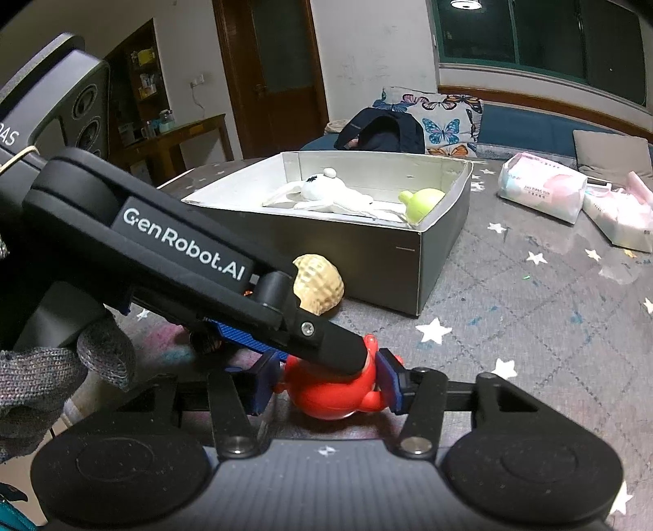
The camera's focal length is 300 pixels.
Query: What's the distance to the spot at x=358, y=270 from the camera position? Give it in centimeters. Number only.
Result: 21.9
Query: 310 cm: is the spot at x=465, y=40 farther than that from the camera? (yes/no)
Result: No
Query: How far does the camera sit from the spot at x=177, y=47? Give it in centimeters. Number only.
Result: 188.0
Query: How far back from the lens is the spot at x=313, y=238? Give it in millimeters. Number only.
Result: 224
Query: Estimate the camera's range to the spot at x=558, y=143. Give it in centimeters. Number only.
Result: 128.4
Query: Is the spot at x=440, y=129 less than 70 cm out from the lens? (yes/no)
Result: No
